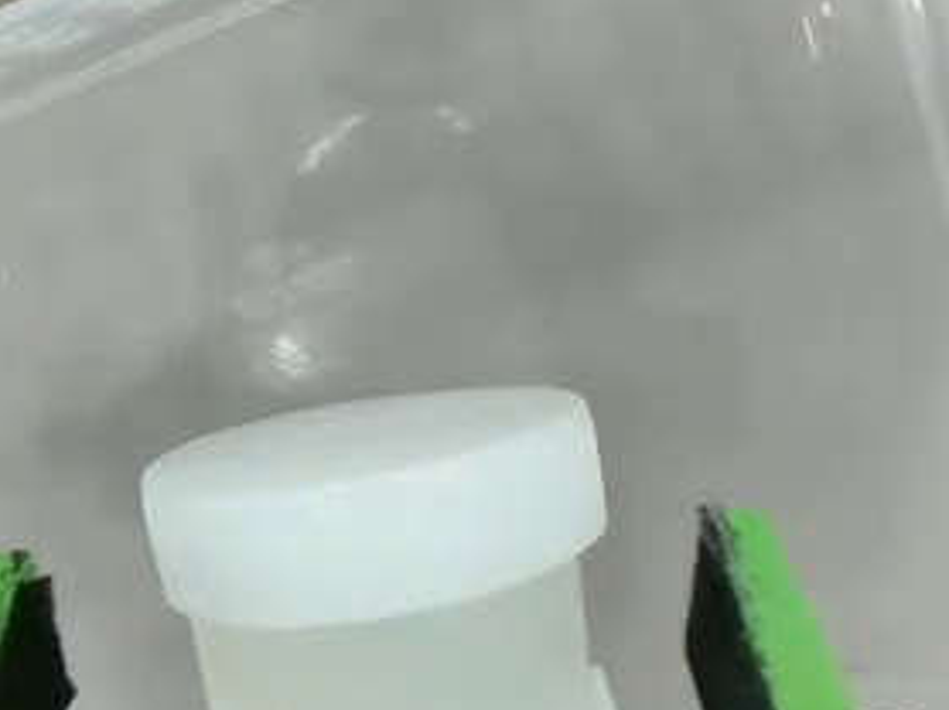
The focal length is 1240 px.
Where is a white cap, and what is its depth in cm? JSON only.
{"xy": [363, 510], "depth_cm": 12.0}
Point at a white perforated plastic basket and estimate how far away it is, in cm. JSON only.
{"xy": [766, 8], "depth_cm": 15.6}
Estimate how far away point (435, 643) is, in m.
0.123
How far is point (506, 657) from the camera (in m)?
0.124
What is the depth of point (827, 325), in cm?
16.6
